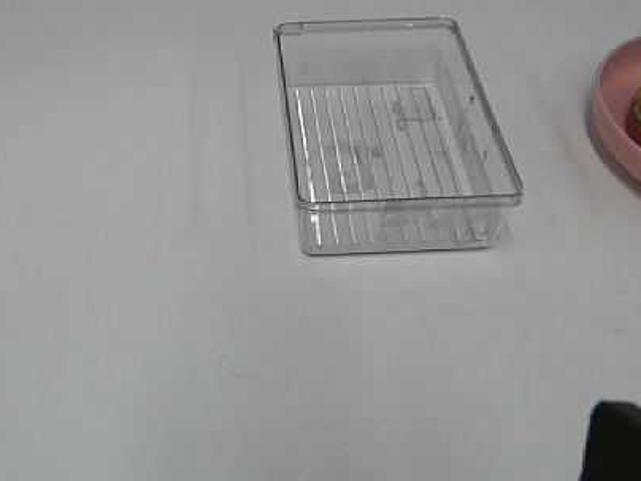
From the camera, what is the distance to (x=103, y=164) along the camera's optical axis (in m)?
0.525

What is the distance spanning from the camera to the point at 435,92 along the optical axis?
601mm

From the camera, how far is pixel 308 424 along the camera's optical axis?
1.313 ft

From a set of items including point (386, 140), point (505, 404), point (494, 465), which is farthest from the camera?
point (386, 140)

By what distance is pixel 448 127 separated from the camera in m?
0.573

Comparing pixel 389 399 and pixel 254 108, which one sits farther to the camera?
pixel 254 108

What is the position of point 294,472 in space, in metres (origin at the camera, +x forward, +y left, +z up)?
(0.381, 0.013, -0.113)

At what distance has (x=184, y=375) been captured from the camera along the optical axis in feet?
1.363

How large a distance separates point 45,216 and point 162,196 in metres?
0.075

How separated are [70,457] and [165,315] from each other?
0.097 meters

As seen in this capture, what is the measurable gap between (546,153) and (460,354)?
0.192m

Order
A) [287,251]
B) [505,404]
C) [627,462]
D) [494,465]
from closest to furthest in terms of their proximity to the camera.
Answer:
[627,462]
[494,465]
[505,404]
[287,251]

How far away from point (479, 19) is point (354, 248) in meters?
0.291

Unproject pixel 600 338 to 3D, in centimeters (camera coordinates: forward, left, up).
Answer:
(45.2, -15.6, -5.5)

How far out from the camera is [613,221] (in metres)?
0.518

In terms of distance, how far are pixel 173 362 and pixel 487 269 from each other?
19.8 cm

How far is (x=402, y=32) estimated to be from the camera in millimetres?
581

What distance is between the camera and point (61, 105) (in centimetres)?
56.5

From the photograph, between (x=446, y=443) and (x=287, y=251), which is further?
(x=287, y=251)

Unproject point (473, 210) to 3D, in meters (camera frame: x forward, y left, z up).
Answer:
(0.470, -0.090, 0.018)

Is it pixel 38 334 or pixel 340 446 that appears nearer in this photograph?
pixel 340 446

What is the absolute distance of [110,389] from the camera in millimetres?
406

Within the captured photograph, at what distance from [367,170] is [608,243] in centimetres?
15.9
